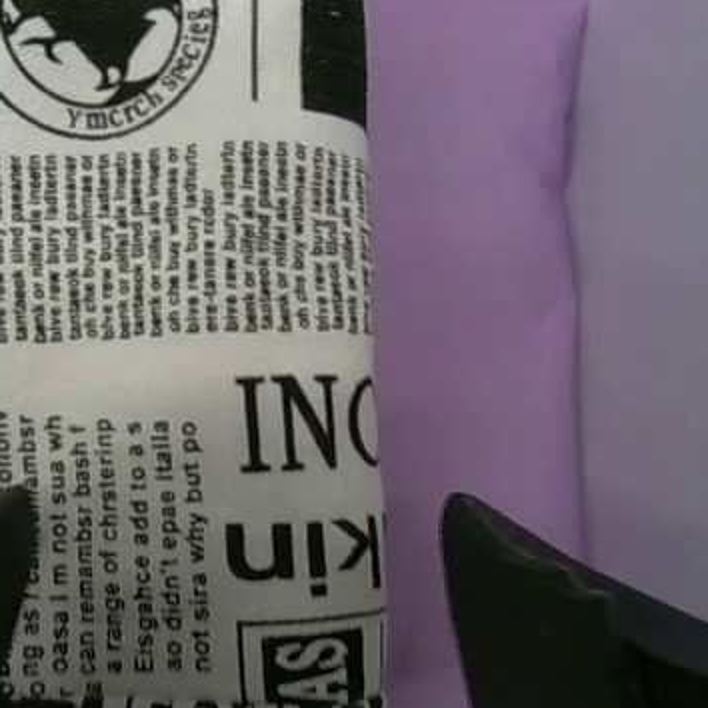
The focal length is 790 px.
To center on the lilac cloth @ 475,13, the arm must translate right.
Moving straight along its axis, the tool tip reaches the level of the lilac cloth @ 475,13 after 0.12 metres.
